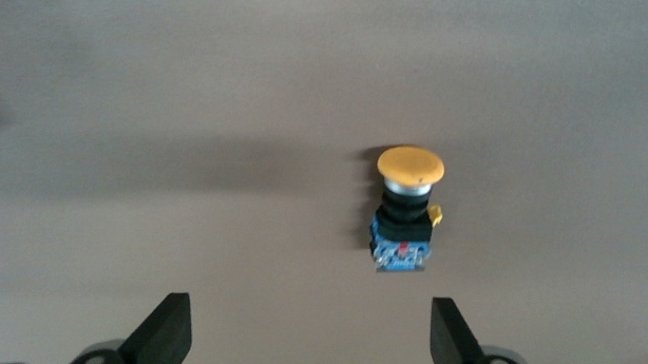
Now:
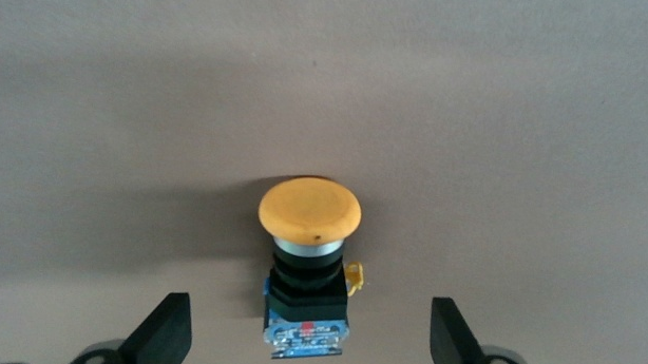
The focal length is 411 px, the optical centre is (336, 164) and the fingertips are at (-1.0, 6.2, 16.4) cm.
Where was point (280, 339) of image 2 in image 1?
[384, 256]
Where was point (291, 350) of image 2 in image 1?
[391, 266]
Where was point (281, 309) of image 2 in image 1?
[386, 233]
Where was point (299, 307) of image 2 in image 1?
[399, 231]
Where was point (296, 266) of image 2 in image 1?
[398, 202]
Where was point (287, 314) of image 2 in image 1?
[390, 237]
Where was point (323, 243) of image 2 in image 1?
[420, 185]
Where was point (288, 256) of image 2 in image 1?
[393, 195]
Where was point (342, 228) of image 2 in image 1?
[434, 176]
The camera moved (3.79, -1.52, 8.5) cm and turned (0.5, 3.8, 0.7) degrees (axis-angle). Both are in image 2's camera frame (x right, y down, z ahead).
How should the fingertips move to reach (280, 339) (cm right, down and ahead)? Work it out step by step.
Same point in image 1: (384, 256)
Lens distortion: small
With the camera's turn undone = (384, 256) rotated by (-0.5, -3.8, -0.7) degrees = (358, 259)
Shift in y = 259 - 339 = -80 px
Pixels from centre = 259 - 164 = 95 px
Depth = (focal length * move down - pixels from centre * move ahead) / shift = (411 * (-1.52) - 95 * 8.5) / (-80) = (-624.72 - 807.5) / (-80) = -1432.22 / (-80) = 17.9 cm
Right of the camera = (x - centre x) * depth / focal length = (280 - 336) * 17.9 / 411 = -2.4 cm
Down from the camera = (y - centre y) * depth / focal length = (339 - 164) * 17.9 / 411 = 7.6 cm
Offset = (right, down, depth) - fingertips = (-2.4, 7.6, 17.9) - (-1.0, 6.2, 16.4) = (-1.4, 1.4, 1.5) cm
Between the fingers? maybe
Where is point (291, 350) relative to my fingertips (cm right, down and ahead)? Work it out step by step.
Same point in image 1: (391, 266)
Lens distortion: small
With the camera's turn undone = (391, 266) rotated by (-0.5, -3.8, -0.7) degrees = (365, 269)
Shift in y = 269 - 350 = -81 px
Pixels from centre = 269 - 164 = 105 px
Depth = (focal length * move down - pixels from centre * move ahead) / shift = (411 * (-1.52) - 105 * 8.5) / (-81) = (-624.72 - 892.5) / (-81) = -1517.22 / (-81) = 18.7 cm
Right of the camera = (x - centre x) * depth / focal length = (291 - 336) * 18.7 / 411 = -2.0 cm
Down from the camera = (y - centre y) * depth / focal length = (350 - 164) * 18.7 / 411 = 8.5 cm
Offset = (right, down, depth) - fingertips = (-2.0, 8.5, 18.7) - (-1.0, 6.2, 16.4) = (-1.0, 2.3, 2.3) cm
Between the fingers? no
